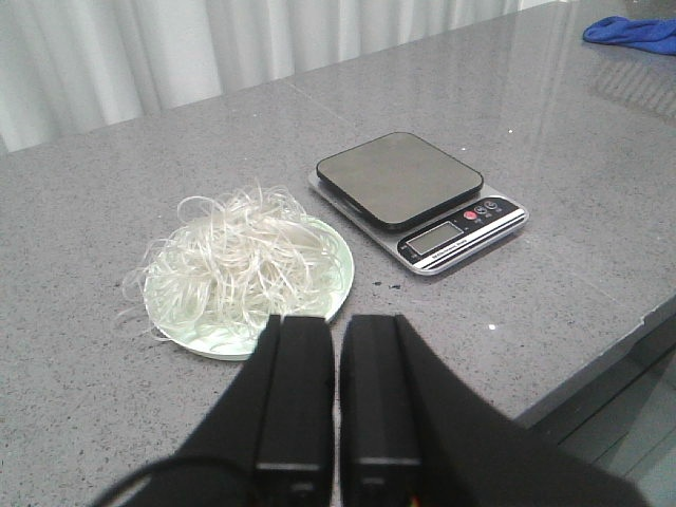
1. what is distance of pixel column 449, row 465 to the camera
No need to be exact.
67 mm
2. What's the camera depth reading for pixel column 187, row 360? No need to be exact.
413 mm
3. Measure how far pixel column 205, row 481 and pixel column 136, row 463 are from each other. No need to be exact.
334 mm
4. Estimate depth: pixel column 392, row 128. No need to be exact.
706 mm
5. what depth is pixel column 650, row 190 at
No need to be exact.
570 mm
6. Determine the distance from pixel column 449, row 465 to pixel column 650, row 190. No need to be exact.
603 mm
